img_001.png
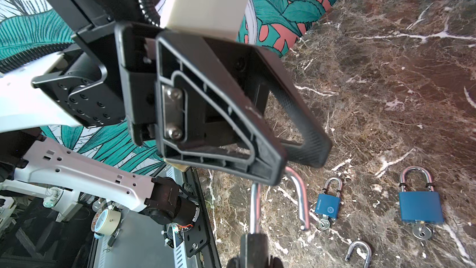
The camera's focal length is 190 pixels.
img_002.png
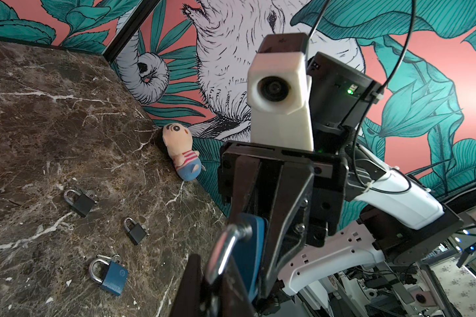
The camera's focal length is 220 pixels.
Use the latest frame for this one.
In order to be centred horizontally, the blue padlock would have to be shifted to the right.
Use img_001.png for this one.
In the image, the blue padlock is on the right.
